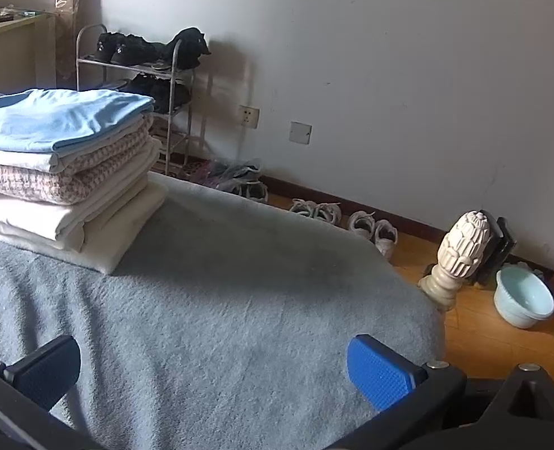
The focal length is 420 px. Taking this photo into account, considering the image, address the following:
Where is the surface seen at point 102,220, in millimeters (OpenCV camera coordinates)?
(-250, -8, 572)

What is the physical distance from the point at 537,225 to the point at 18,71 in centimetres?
231.2

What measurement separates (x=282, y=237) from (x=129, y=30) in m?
1.31

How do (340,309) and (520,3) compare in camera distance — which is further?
(520,3)

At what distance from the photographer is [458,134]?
1539 mm

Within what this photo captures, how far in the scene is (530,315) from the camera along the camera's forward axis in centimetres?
133.9

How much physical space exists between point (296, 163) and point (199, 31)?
26.25 inches

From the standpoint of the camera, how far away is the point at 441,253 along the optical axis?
0.74 meters

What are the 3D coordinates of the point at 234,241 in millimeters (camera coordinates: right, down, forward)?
(-71, 27, 697)

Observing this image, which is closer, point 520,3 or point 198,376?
point 198,376

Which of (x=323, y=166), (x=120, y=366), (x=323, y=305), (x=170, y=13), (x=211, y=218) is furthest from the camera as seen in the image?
(x=323, y=166)

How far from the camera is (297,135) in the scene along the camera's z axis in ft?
5.51

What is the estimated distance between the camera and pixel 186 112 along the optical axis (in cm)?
166.4

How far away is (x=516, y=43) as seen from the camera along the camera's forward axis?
1305 mm

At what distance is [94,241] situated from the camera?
1.835 feet

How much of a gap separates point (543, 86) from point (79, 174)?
5.393 feet

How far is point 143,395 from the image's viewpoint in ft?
1.40

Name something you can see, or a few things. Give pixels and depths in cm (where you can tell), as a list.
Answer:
- carved bedpost [461, 252]: 69.2 cm
- pale bowl [522, 298]
- shoe rack [140, 78]: 148.6 cm
